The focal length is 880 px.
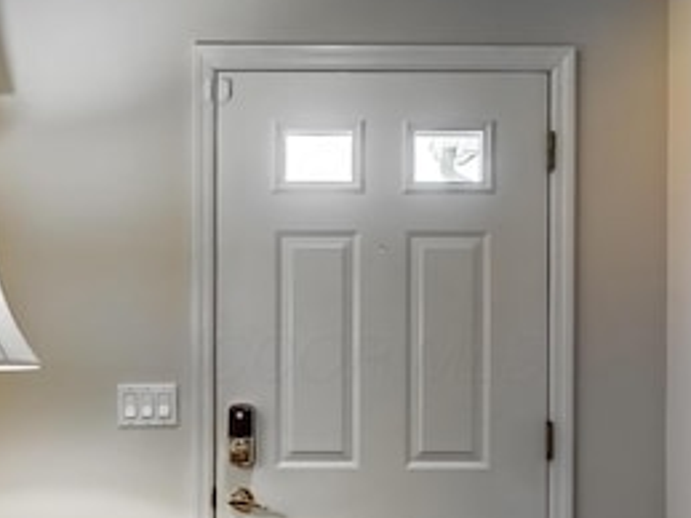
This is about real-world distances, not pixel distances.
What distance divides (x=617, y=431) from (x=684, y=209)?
1.96ft

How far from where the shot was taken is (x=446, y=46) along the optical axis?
2.39 metres

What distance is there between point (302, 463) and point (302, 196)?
2.32 feet

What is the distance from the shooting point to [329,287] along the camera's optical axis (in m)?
2.33

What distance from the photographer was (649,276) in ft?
7.60

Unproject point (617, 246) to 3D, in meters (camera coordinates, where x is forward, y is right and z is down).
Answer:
(2.32, 0.72, -0.03)

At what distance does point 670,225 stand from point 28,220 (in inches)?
66.7

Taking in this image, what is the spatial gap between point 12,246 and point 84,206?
0.22 metres

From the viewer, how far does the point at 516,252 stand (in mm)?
2327

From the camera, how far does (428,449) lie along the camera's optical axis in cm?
228

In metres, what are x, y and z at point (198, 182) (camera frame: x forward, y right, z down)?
(2.36, -0.38, -0.19)

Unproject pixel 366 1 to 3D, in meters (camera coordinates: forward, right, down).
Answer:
(2.41, 0.06, -0.67)

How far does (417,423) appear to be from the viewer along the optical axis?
229 cm

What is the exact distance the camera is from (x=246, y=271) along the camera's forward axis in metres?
2.34

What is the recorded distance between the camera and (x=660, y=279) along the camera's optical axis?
2.32 m

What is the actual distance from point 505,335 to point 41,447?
4.15 ft

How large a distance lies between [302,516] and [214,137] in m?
1.03

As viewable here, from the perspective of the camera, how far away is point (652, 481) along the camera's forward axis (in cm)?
225
